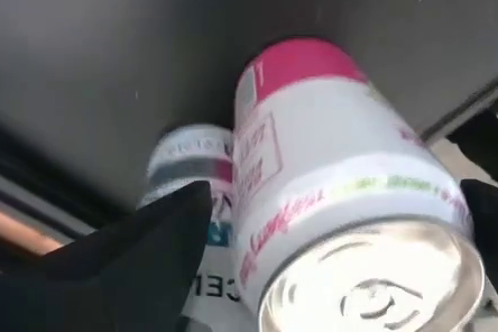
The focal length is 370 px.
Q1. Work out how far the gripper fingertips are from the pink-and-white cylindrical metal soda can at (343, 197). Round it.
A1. 3 centimetres

